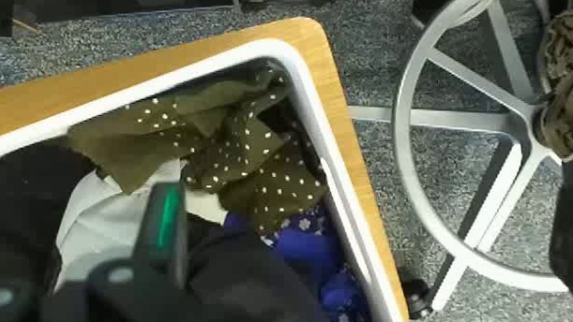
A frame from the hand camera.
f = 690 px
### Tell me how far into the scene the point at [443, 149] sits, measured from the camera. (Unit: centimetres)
~136.6 centimetres

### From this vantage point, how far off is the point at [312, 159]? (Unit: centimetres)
~50.7 centimetres

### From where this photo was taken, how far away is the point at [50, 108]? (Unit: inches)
~23.8 inches

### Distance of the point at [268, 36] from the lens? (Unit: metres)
~0.581 metres

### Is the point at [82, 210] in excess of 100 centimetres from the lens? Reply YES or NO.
NO

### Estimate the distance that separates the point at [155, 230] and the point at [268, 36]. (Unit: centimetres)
~46.4 centimetres

